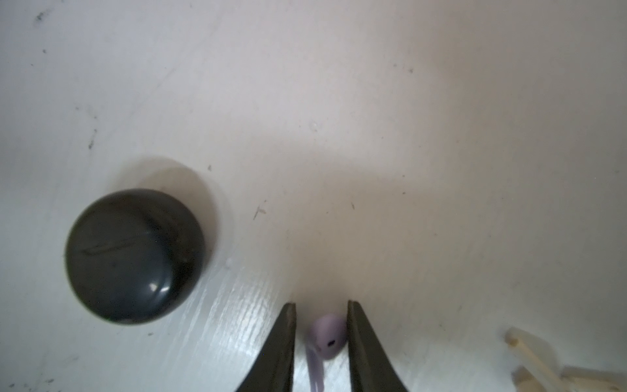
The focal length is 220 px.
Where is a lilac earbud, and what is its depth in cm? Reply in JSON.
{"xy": [327, 330], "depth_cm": 9.5}
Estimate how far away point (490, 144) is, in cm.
9.6
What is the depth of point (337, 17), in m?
0.096
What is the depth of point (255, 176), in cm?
9.7
